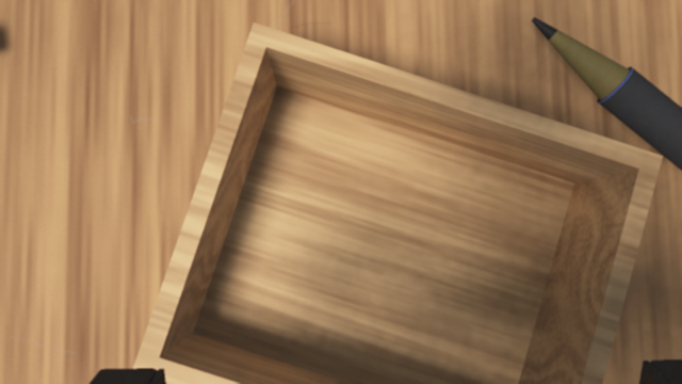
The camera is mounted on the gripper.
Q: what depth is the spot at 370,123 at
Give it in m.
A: 0.213 meters
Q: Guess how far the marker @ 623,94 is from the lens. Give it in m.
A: 0.205 meters
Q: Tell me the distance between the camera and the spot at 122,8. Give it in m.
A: 0.216 meters
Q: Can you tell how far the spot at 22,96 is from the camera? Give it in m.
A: 0.212 meters
